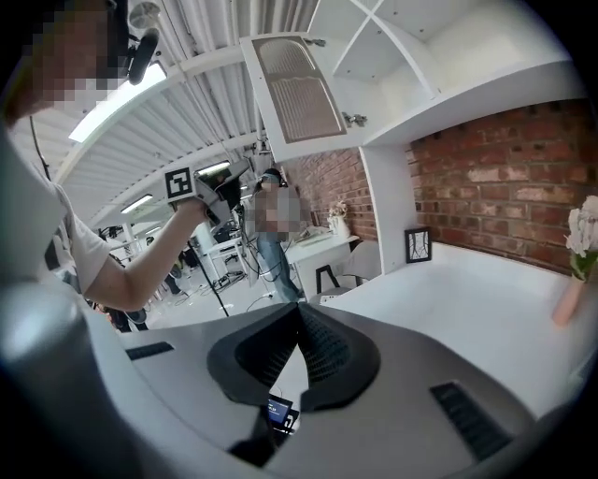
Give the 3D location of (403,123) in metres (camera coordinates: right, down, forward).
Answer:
(0.265, -0.290, 0.255)

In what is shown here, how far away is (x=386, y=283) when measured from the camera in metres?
0.486

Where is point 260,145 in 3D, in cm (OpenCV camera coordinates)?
(-81.2, -189.4, 259.8)

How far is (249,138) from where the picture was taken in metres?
2.605

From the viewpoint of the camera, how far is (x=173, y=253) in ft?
0.784

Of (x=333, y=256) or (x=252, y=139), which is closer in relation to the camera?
(x=333, y=256)

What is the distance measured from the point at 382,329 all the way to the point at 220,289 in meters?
3.218

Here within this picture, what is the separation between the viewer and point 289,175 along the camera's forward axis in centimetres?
284.6

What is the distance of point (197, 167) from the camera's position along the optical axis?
3044mm

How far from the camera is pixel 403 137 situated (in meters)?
0.363

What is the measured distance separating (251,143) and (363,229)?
10.153ft

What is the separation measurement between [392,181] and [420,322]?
48.6 centimetres

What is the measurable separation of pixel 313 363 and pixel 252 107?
295.3cm

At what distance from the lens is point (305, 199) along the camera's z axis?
7.698 feet

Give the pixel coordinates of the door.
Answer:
(299, 93)

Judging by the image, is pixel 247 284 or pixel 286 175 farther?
pixel 286 175

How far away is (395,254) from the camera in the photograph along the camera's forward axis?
529 millimetres

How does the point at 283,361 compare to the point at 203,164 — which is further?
the point at 203,164
